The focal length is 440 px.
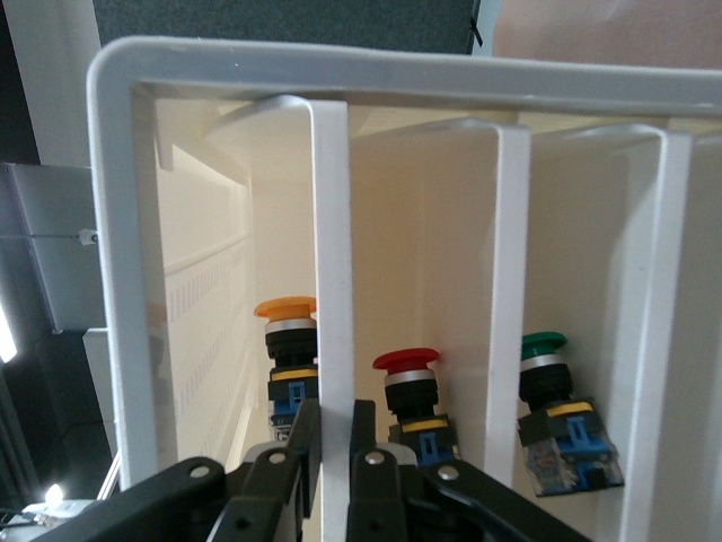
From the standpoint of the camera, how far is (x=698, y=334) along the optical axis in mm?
227

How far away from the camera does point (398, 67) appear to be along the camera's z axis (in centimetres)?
13.8

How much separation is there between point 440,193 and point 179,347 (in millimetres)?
157

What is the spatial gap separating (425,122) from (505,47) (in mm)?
428

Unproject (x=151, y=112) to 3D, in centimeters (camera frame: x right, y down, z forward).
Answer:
(-7.0, -5.4, 14.2)

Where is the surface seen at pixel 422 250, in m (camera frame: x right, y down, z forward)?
(0.040, -0.018, 0.304)

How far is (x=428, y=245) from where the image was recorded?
11.23 inches

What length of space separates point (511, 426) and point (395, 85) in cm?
13.2

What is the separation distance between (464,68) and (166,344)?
0.138 meters

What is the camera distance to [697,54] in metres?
0.260

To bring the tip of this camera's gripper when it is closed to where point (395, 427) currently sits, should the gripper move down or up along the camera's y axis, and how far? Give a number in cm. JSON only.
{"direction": "down", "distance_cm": 2.0}

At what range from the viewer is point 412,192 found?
325 mm

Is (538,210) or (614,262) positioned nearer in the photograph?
(614,262)

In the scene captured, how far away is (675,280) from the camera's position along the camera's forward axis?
0.173m

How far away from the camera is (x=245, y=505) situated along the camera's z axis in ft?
0.298

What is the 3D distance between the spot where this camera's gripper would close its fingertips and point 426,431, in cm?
7.4

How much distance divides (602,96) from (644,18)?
0.219 metres

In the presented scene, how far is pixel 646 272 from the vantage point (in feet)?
0.581

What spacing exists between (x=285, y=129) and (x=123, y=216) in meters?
0.072

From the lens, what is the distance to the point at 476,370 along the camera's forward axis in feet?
0.597

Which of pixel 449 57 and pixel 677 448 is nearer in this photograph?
pixel 449 57

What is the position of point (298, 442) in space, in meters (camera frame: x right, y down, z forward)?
(-0.020, 0.049, 0.129)

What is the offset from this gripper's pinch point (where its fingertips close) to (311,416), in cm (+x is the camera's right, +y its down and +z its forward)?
(-0.7, -1.5, -1.7)

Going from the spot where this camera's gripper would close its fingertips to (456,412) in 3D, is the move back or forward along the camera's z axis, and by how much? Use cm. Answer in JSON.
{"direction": "forward", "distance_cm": 5.2}

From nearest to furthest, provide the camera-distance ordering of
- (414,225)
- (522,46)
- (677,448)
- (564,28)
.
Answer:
(677,448) < (414,225) < (564,28) < (522,46)

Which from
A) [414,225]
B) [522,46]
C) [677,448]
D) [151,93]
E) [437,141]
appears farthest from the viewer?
[522,46]

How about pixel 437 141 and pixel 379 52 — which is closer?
pixel 379 52
